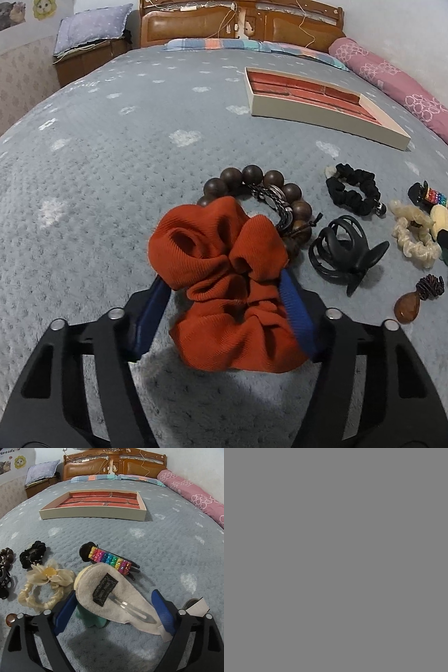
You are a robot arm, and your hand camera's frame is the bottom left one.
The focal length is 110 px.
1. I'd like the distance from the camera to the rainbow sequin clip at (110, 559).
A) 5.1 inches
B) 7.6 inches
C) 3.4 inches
A
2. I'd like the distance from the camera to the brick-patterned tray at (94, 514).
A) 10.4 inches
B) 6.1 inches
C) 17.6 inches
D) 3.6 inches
A
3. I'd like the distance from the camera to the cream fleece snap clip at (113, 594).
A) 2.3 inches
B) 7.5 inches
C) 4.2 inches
C
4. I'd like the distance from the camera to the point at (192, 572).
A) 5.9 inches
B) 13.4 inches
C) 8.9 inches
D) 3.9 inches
A
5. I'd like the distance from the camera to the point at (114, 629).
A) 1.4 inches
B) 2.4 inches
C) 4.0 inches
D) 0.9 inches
C
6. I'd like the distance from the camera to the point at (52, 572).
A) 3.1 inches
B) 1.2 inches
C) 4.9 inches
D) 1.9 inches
C
